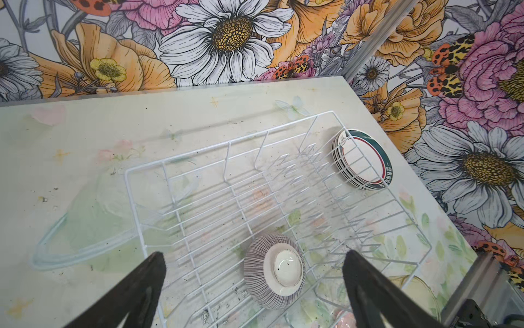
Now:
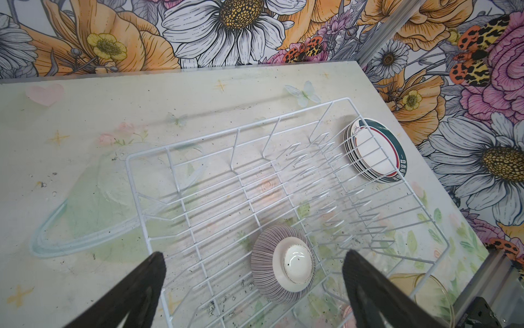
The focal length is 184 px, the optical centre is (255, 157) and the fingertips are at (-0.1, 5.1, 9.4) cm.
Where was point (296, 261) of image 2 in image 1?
[285, 266]
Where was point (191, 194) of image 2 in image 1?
[186, 205]
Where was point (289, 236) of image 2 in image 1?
[280, 242]
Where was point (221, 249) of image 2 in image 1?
[215, 257]
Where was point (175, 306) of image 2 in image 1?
[170, 313]
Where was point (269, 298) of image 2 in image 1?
[261, 303]
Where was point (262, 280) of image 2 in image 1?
[255, 285]
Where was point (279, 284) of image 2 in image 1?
[269, 289]
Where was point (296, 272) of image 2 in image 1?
[285, 276]
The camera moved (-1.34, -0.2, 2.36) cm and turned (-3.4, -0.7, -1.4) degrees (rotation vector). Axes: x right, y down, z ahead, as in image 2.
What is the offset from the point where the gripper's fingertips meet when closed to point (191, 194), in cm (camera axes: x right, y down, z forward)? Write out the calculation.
Same point in image 1: (186, 205)
Lens distortion: small
Corrected for the turn = (186, 205) rotated by (3.4, 0.7, 1.4) degrees = (188, 192)
Shift in x = 188 - 191 = -3 px, too small to triangulate
Depth by eye ~ 32.3 cm
Right of the camera ~ -11.2 cm
Down from the camera ~ 6.0 cm
From the fingertips = (right, down, depth) - fingertips = (-11.2, 6.0, 32.3) - (-0.1, 5.1, 9.4) = (-11.1, 0.9, 22.9) cm
Is that point where the fingertips would close? no
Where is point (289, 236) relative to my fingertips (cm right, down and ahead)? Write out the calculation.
Same point in image 1: (280, 242)
Lens distortion: small
Corrected for the turn = (280, 242) rotated by (3.4, 0.7, 1.4) degrees = (280, 230)
Shift in x = 280 - 289 = -9 px, too small to triangulate
Depth by eye ~ 29.9 cm
Right of the camera ~ 5.6 cm
Down from the camera ~ 11.9 cm
From the fingertips = (right, down, depth) - fingertips = (5.6, 11.9, 29.9) - (-0.1, 5.1, 9.4) = (5.7, 6.8, 20.5) cm
Is that point where the fingertips would close? no
